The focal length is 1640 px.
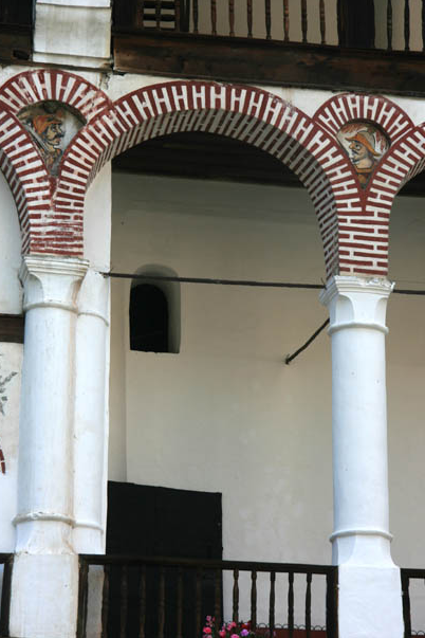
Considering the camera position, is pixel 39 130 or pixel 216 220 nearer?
pixel 39 130

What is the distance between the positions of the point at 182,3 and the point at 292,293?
348cm

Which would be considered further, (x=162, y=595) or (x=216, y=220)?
(x=216, y=220)

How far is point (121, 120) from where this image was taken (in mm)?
14336

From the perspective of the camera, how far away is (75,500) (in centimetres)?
1354

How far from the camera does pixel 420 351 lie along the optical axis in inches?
675

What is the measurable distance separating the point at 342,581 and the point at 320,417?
3451mm

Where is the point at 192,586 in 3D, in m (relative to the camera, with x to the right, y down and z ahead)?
(-0.18, 2.53, 15.51)

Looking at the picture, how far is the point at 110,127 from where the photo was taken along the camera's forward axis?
563 inches

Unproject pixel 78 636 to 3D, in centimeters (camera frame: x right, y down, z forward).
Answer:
(-106, 251, 1302)

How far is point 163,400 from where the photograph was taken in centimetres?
1640

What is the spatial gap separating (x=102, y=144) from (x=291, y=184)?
131 inches

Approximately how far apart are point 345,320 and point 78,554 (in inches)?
121

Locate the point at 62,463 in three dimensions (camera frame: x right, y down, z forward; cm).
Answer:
(-123, 119, 1346)

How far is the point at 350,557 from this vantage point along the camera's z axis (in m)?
13.6

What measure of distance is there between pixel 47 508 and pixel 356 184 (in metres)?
3.96

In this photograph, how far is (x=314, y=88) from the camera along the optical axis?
48.3ft

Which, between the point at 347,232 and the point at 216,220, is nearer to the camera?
the point at 347,232

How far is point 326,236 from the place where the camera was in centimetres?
1463

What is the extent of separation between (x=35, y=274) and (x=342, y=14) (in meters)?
3.86

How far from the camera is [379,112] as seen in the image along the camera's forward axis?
14.7m
